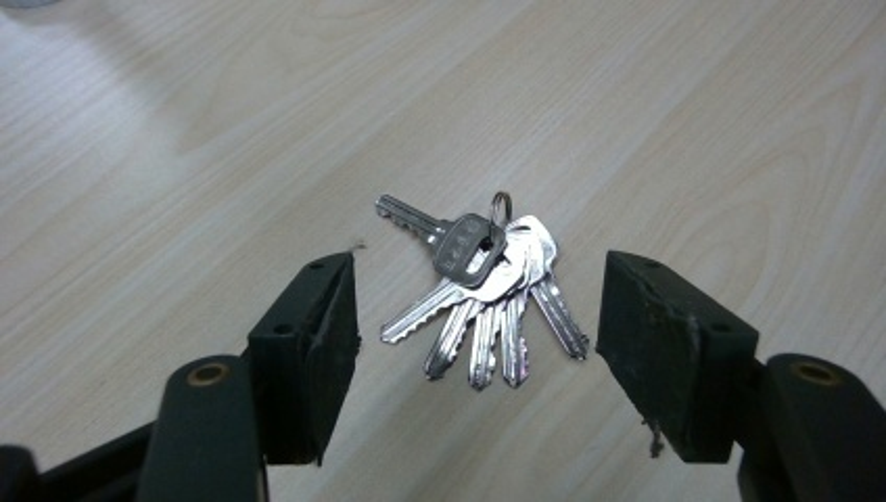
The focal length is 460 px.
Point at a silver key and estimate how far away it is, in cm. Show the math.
Position in the image: (450, 293)
Edges: (382, 334), (525, 260)
Apparent size = √((525 - 382)² + (334 - 260)²) = 161 px
Actual size ≈ 5.4 cm
Distance from the camera = focal length · actual size / apparent size = 460 · 5.4 / 161 = 15.4 cm
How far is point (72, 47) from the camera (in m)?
0.203
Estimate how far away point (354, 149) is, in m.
0.179
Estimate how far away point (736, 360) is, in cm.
6.8
